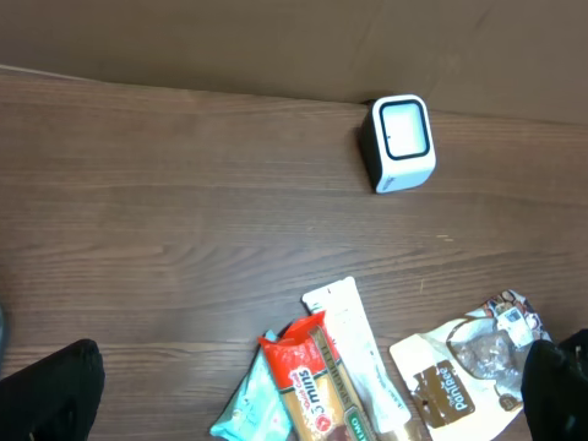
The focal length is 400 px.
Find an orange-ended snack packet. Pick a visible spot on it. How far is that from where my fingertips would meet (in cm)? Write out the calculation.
Where the fingertips would meet: pixel (303, 362), depth ≈ 9.5 cm
Orange-ended snack packet: pixel (320, 397), depth ≈ 45.2 cm
Ahead = object depth − fingertip depth = 45.2 − 9.5 = 35.7 cm
Right of the fingertips ≈ 1.5 cm
Down from the fingertips ≈ 16.7 cm
Total distance = √(ahead² + right² + down²) = √(35.7² + 1.5² + 16.7²) = 39.4 cm
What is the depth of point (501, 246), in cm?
63.2
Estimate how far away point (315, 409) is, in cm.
44.8
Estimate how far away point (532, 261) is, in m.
0.63
